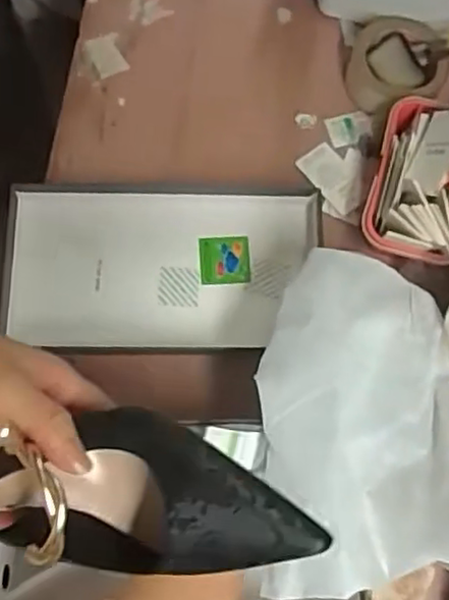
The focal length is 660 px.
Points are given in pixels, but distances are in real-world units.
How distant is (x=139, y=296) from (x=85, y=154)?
166 mm

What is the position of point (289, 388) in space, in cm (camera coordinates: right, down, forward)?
(4.9, 6.7, 49.5)

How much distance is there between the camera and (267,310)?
2.138 feet

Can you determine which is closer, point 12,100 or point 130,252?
point 130,252

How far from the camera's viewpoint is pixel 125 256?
654 millimetres

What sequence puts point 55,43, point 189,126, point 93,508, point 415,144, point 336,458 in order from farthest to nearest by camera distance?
point 55,43 → point 189,126 → point 415,144 → point 336,458 → point 93,508

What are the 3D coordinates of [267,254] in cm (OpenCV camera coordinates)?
(4.3, -4.6, 66.5)

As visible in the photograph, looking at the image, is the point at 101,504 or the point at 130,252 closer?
the point at 101,504

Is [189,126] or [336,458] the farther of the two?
[189,126]

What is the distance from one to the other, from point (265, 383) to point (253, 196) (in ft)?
0.780

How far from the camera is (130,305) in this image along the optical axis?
649mm

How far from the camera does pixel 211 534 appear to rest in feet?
1.030

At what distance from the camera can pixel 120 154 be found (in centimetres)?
69.4

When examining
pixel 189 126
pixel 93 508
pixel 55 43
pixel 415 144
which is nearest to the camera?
pixel 93 508

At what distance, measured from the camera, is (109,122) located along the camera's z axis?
69.7 cm

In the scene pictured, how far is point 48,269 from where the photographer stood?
64.6 cm

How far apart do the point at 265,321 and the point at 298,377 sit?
0.156m

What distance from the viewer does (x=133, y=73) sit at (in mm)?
713

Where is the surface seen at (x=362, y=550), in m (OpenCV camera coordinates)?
(0.102, 0.184, 0.479)

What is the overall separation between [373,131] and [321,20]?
15.3 cm

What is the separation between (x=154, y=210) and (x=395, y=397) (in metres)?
0.301

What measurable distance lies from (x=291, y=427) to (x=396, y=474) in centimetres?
10.2

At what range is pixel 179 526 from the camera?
0.314m
